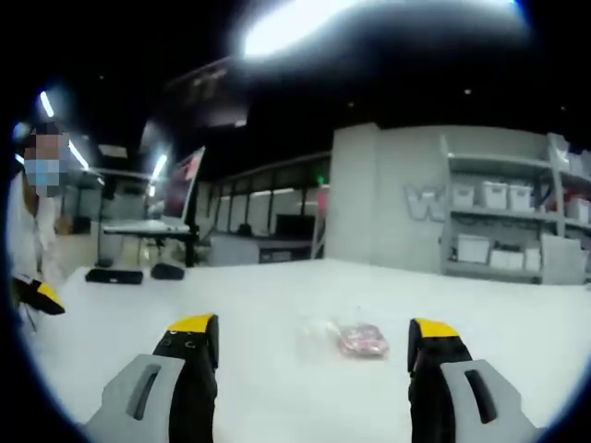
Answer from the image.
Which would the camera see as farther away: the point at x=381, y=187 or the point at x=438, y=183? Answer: The point at x=381, y=187.
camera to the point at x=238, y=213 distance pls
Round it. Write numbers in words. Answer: Four hundred ninety-one centimetres.
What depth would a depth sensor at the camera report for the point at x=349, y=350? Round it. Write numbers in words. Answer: Twenty-two centimetres.
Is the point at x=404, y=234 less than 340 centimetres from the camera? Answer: Yes.
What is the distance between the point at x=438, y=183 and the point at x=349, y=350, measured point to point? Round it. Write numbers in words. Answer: Two hundred sixty-eight centimetres.
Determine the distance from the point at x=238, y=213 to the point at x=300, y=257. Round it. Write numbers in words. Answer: Two hundred ninety-four centimetres.
